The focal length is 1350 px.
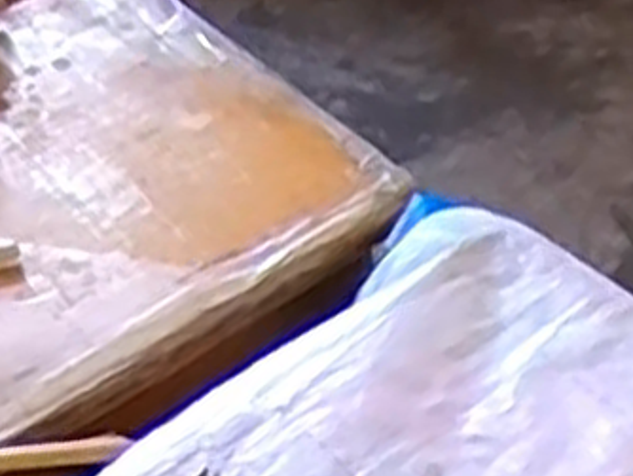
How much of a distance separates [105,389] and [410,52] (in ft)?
1.921

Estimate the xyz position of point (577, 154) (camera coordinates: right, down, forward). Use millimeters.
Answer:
(204, -65, 1055)

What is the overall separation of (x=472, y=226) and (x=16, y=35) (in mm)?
325

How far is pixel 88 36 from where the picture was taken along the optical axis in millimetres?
813

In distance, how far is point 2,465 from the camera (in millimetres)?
606

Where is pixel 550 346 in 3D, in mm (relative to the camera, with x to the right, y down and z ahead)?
(98, 45, 561)

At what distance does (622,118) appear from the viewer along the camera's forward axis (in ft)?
3.553

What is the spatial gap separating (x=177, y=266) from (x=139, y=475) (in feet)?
0.594

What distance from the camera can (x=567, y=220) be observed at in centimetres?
101.5

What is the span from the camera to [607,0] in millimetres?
1189

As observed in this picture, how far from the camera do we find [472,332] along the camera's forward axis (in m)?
0.569

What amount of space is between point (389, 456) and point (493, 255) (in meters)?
0.119

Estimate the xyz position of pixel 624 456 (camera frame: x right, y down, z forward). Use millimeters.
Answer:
(121, 85, 521)

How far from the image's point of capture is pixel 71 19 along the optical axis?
32.55 inches

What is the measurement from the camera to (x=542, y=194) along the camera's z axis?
3.376 ft

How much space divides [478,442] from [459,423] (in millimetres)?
11

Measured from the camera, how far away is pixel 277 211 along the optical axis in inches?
27.78

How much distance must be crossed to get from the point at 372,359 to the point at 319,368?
22 millimetres
